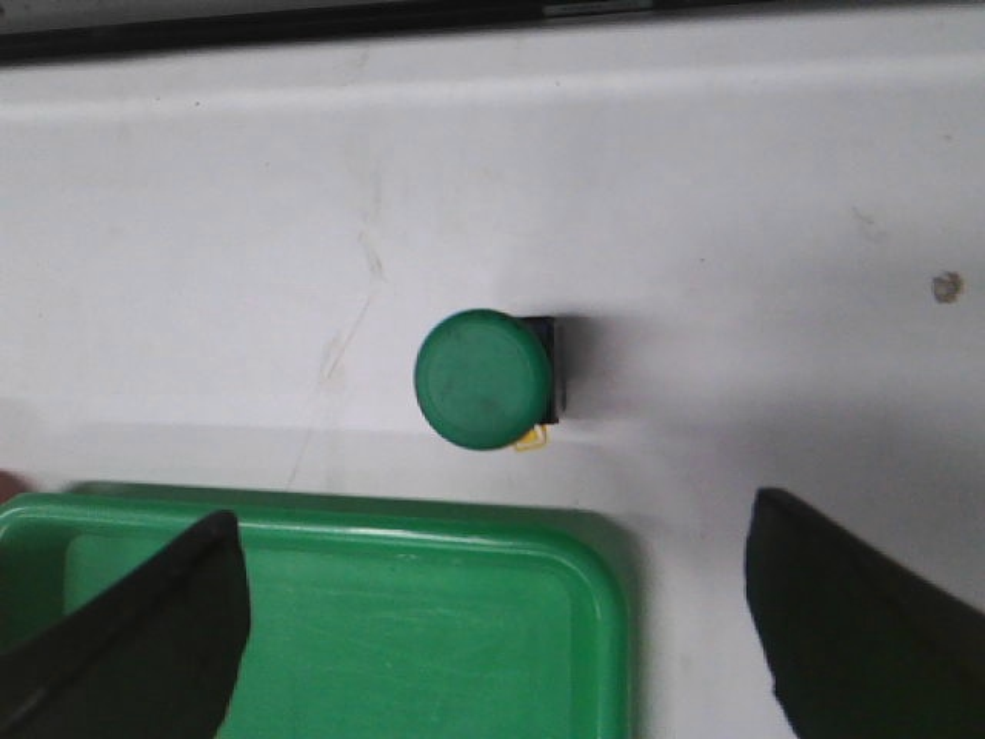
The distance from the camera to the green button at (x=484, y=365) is 20.9 centimetres.
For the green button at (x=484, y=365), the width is 3.8 centimetres.
